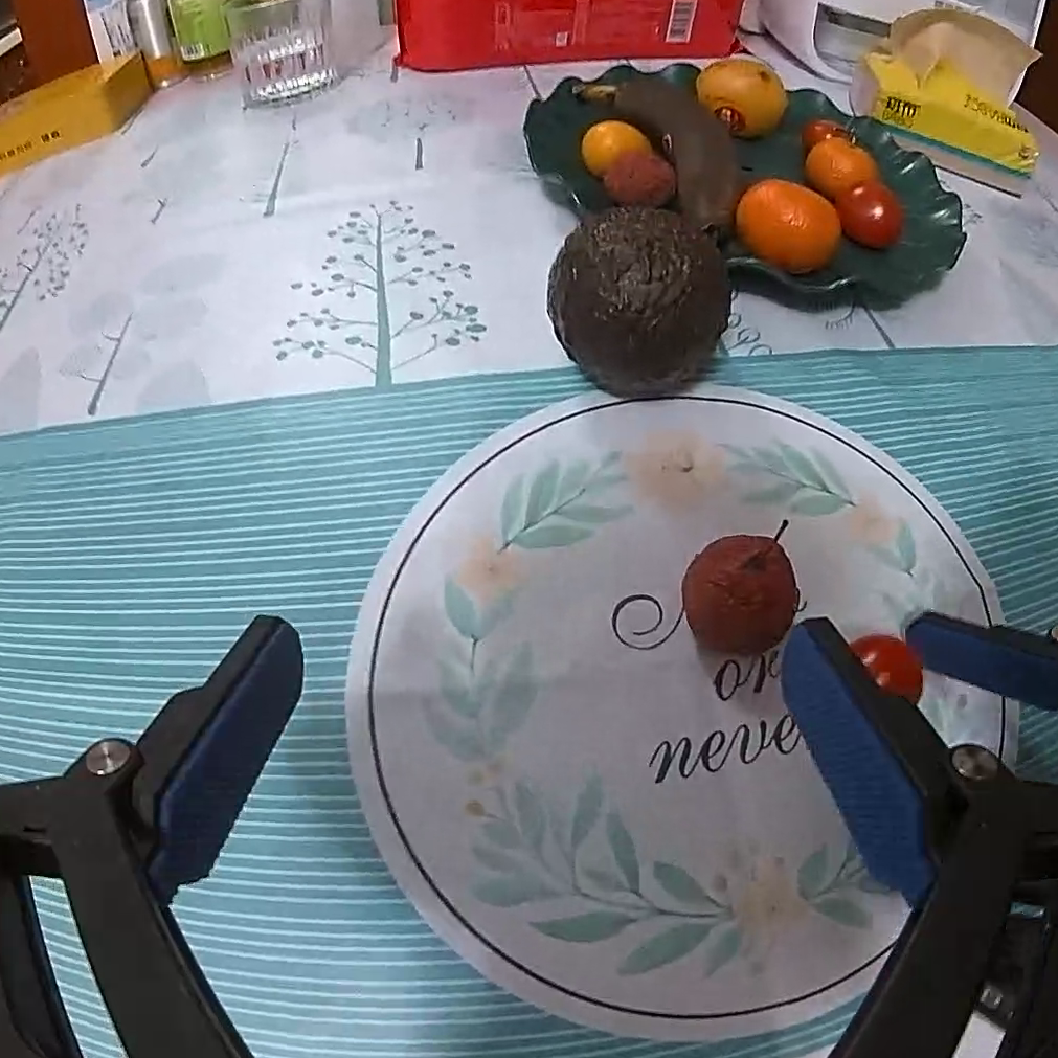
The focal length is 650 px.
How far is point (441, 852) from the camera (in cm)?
13.5
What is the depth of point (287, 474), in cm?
20.3
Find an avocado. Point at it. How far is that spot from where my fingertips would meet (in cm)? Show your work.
Where the fingertips would meet: pixel (533, 618), depth ≈ 13.1 cm
Avocado: pixel (639, 287), depth ≈ 18.5 cm
Ahead = object depth − fingertip depth = 18.5 − 13.1 = 5.4 cm
Right of the fingertips ≈ 3.2 cm
Down from the fingertips ≈ -8.3 cm
Distance = √(ahead² + right² + down²) = √(5.4² + 3.2² + (-8.3)²) = 10.4 cm
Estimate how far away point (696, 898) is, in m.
0.13
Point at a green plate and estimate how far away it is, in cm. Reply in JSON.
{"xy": [558, 121], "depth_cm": 31.7}
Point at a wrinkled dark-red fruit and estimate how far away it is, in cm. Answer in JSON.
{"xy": [738, 584], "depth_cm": 15.3}
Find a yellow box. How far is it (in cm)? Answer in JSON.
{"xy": [75, 107], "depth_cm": 37.9}
